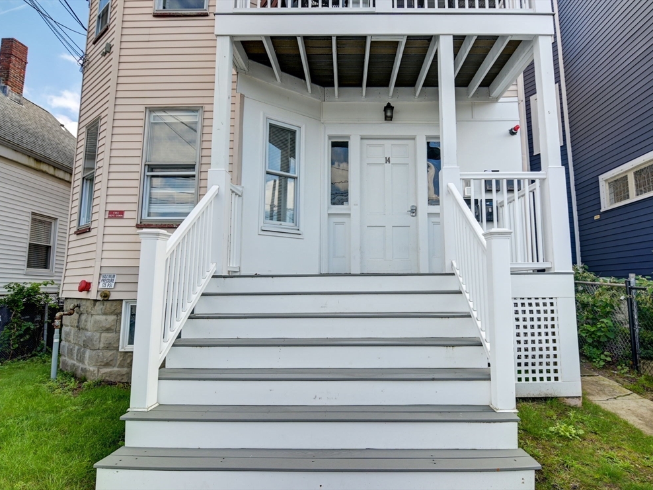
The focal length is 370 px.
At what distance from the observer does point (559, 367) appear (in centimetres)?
326

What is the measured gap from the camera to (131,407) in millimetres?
2202

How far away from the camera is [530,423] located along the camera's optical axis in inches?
112

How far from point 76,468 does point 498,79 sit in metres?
5.49

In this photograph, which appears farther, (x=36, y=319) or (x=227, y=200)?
(x=36, y=319)

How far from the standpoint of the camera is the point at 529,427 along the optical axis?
109 inches

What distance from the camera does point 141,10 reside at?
492 centimetres

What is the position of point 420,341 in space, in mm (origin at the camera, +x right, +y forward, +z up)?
(662, 2616, -679)

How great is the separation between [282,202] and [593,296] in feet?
13.7

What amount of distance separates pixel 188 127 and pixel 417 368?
4.00 metres

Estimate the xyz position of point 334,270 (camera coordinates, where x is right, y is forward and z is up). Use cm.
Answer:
(10, 472, -33)

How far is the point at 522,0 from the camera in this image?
381 centimetres

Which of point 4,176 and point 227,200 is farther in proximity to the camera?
point 4,176

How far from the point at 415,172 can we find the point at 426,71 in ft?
3.91

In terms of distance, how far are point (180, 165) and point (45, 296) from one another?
3878mm

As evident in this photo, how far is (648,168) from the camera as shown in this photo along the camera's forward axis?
6329mm

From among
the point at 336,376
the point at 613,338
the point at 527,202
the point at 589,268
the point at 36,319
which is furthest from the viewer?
the point at 589,268

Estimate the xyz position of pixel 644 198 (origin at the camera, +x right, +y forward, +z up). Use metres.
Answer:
(5.34, 6.27, 0.78)

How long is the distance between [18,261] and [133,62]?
4887 millimetres

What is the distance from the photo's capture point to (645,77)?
637 centimetres

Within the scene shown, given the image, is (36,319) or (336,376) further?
(36,319)

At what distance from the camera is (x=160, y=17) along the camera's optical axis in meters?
4.89

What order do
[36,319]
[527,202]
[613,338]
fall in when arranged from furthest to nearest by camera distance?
[36,319] > [613,338] > [527,202]
